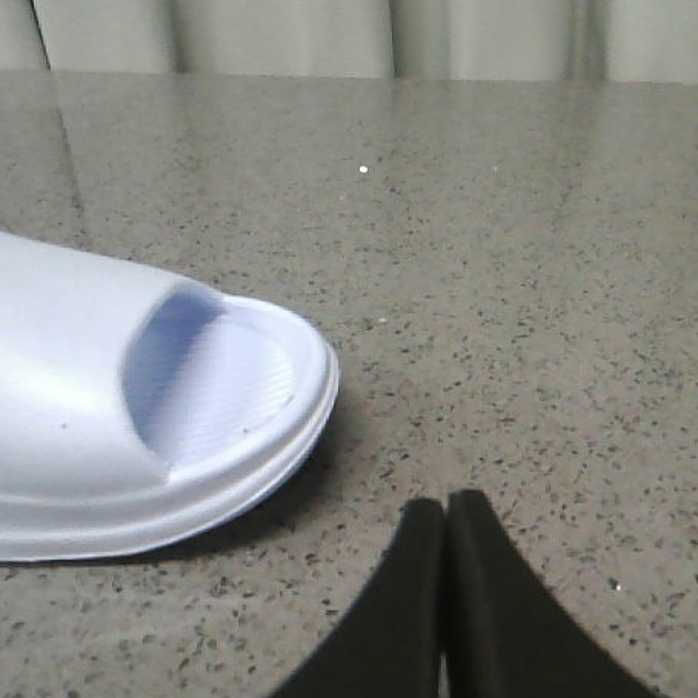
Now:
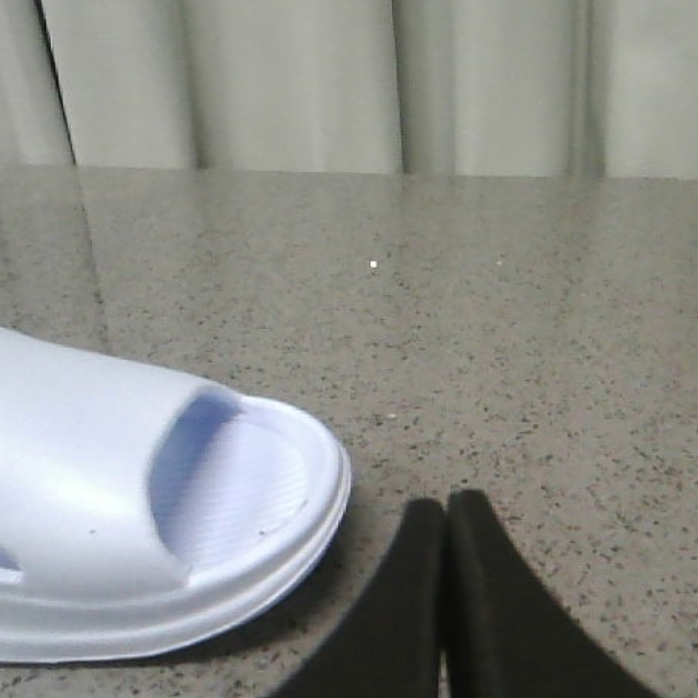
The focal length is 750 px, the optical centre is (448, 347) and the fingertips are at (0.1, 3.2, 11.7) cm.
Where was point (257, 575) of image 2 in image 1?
[241, 473]
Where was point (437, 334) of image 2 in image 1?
[430, 239]
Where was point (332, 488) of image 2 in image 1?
[319, 387]
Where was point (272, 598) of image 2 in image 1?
[257, 496]
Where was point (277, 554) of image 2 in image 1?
[261, 451]
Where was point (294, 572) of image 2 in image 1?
[279, 469]
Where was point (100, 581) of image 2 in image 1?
[75, 478]
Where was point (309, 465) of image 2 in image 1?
[295, 364]
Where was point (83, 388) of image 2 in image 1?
[53, 281]
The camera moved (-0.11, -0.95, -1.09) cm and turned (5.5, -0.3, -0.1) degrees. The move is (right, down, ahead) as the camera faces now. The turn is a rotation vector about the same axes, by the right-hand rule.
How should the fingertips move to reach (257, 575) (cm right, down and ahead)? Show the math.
In image 1: (241, 473)
Lens distortion: small
With the camera's turn undone = (241, 473) rotated by (-5.5, 0.3, 0.1) degrees = (241, 548)
Shift in y = 548 - 575 = -27 px
Pixels from centre = 548 - 347 = 201 px
Depth = (focal length * move down - pixels from centre * move ahead) / shift = (750 * (-0.95) - 201 * (-1.09)) / (-27) = (-712.5 - (-219.09)) / (-27) = -493.41 / (-27) = 18.3 cm
Right of the camera = (x - centre x) * depth / focal length = (257 - 448) * 18.3 / 750 = -4.7 cm
Down from the camera = (y - centre y) * depth / focal length = (575 - 347) * 18.3 / 750 = 5.6 cm
Offset = (right, down, depth) - fingertips = (-4.7, 5.6, 18.3) - (0.1, 3.2, 11.7) = (-4.8, 2.4, 6.6) cm
Would closing now pinch that exact spot? no
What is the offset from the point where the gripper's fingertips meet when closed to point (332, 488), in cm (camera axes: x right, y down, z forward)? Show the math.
In image 1: (319, 387)
Lens distortion: small
With the camera's turn undone = (319, 387) rotated by (-5.5, 0.3, 0.1) degrees = (322, 460)
Shift in y = 460 - 488 = -28 px
Pixels from centre = 460 - 347 = 113 px
Depth = (focal length * move down - pixels from centre * move ahead) / shift = (750 * (-0.95) - 113 * (-1.09)) / (-28) = (-712.5 - (-123.17)) / (-28) = -589.33 / (-28) = 21.0 cm
Right of the camera = (x - centre x) * depth / focal length = (332 - 448) * 21.0 / 750 = -3.2 cm
Down from the camera = (y - centre y) * depth / focal length = (488 - 347) * 21.0 / 750 = 3.9 cm
Offset = (right, down, depth) - fingertips = (-3.2, 3.9, 21.0) - (0.1, 3.2, 11.7) = (-3.3, 0.7, 9.3) cm
Would closing now pinch that exact spot? no
